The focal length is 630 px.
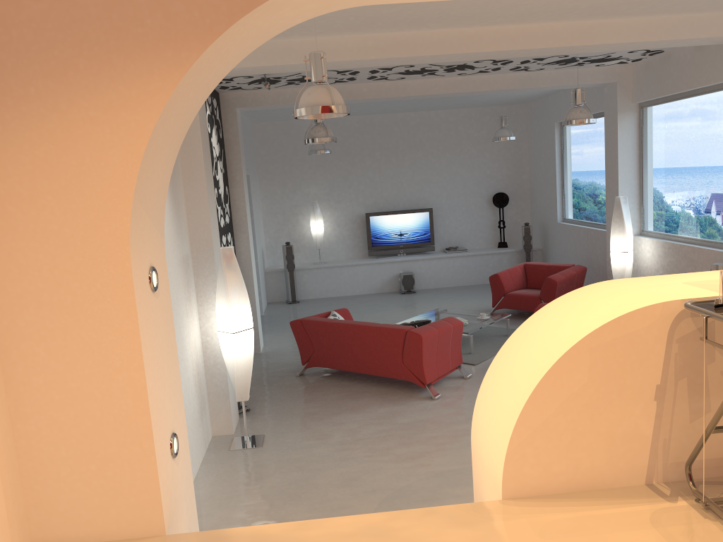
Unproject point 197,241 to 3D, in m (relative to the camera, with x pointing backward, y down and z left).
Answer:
(-5.59, -0.26, 1.47)

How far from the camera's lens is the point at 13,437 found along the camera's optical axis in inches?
90.1

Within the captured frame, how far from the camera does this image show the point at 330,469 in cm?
501

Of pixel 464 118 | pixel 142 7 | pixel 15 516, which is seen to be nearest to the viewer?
pixel 142 7

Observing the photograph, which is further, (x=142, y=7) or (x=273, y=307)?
(x=273, y=307)

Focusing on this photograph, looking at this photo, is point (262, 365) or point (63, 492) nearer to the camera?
point (63, 492)

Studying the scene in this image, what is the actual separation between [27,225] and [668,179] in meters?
7.77

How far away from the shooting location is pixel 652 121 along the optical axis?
824 cm

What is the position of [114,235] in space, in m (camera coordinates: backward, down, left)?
(-2.21, -0.13, 0.87)

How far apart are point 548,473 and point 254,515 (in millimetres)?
2612

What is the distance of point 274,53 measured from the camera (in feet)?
17.7

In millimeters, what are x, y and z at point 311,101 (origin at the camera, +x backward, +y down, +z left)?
(-4003, -1086, 323)

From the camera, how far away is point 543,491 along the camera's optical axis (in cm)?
246

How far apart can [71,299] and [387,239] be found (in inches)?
415

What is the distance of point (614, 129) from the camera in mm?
8620

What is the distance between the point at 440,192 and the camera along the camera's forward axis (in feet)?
42.0

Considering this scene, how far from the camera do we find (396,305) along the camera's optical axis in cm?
1106

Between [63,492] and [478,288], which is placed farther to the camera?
[478,288]

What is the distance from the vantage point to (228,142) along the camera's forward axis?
820cm

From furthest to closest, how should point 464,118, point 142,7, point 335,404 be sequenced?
point 464,118 > point 335,404 > point 142,7

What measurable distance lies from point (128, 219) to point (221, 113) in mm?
6307

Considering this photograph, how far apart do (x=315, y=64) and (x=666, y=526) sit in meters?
3.21

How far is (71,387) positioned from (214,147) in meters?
5.46
